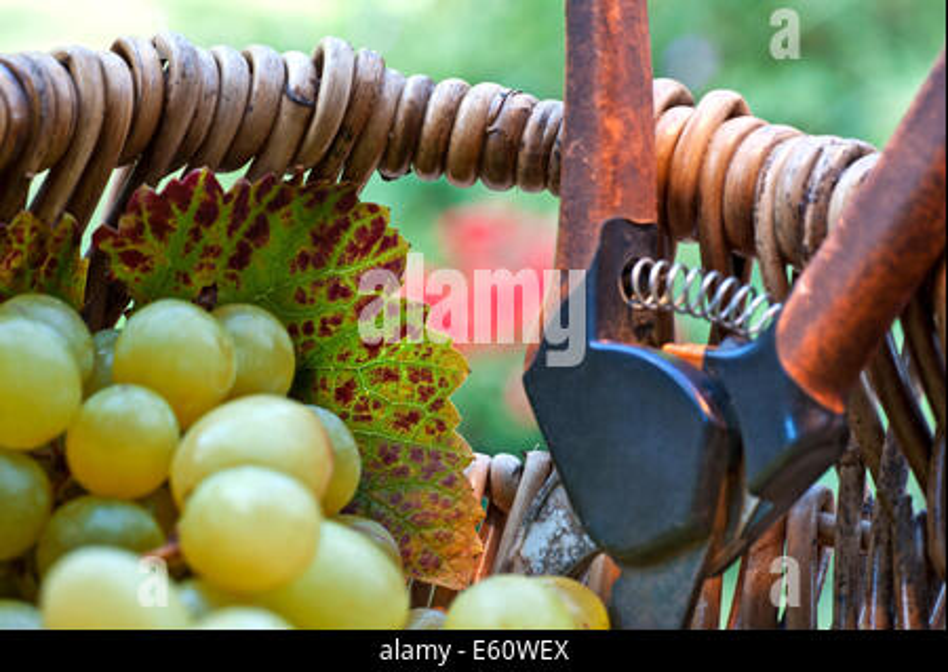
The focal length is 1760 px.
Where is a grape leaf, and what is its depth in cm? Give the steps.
Pixel: (323, 327)
Endpoints: (188, 175), (479, 550)
Apparent size = √((479 − 188)² + (550 − 175)²) = 475 px
Real size ≈ 7.8 cm
Depth = focal length × real size / apparent size = 1760 × 7.8 / 475 = 28.9 cm
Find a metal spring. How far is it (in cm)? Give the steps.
Pixel: (700, 295)
Endpoints: (628, 277), (776, 314)
Apparent size = √((776 − 628)² + (314 − 277)²) = 153 px
Real size ≈ 2.2 cm
Depth = focal length × real size / apparent size = 1760 × 2.2 / 153 = 25.3 cm
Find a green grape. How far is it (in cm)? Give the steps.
Pixel: (253, 443)
Endpoints: (175, 453), (327, 437)
Apparent size = √((327 − 175)² + (453 − 437)²) = 153 px
Real size ≈ 2.1 cm
Depth = focal length × real size / apparent size = 1760 × 2.1 / 153 = 24.2 cm
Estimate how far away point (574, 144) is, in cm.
27.0
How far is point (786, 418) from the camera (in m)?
0.235
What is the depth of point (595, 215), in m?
0.265
